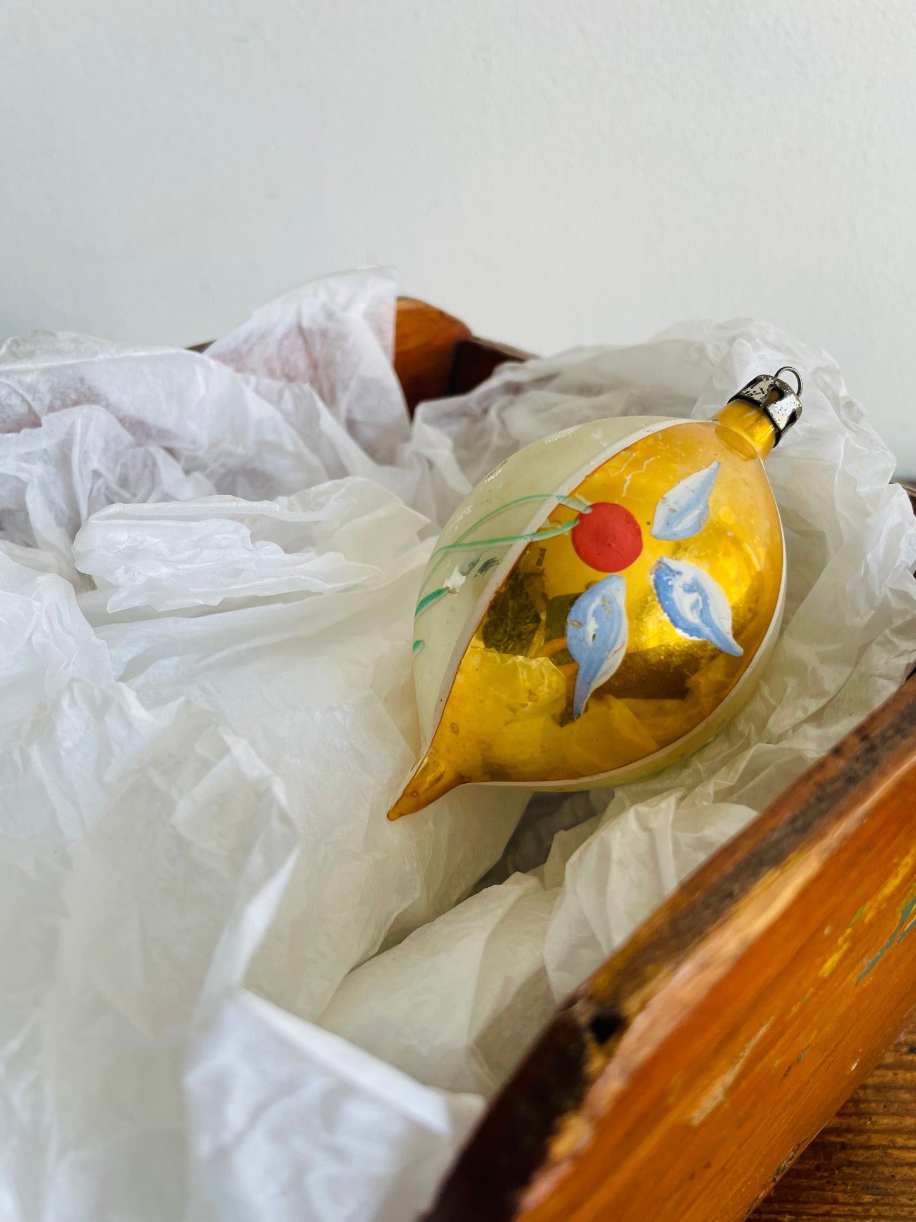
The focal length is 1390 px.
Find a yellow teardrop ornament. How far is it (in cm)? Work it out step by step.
Pixel: (601, 600)
Opposite edges: (396, 817), (799, 380)
Apparent size = √((799 - 396)² + (817 - 380)²) = 594 px
True size ≈ 9.0 cm
Depth = focal length · true size / apparent size = 1390 · 9.0 / 594 = 21.1 cm
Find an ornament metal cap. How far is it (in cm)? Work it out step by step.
Pixel: (773, 399)
Opposite edges: (751, 378), (795, 420)
Apparent size = √((795 - 751)² + (420 - 378)²) = 61 px
True size ≈ 1.0 cm
Depth = focal length · true size / apparent size = 1390 · 1.0 / 61 = 22.8 cm
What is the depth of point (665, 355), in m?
0.278
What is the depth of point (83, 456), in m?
0.268
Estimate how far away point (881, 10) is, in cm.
32.0
